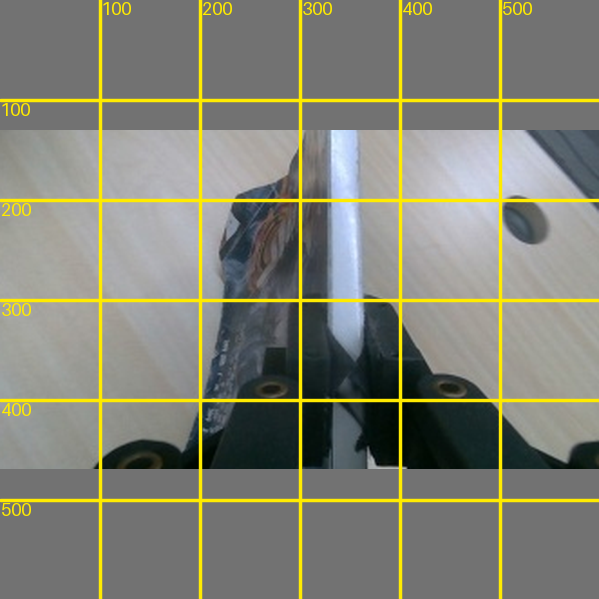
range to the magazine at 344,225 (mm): 91
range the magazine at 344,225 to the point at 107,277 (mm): 211
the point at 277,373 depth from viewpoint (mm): 83
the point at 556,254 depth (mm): 352
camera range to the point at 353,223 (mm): 91
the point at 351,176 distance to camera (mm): 93
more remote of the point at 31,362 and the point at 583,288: point at 583,288
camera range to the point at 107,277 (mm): 253
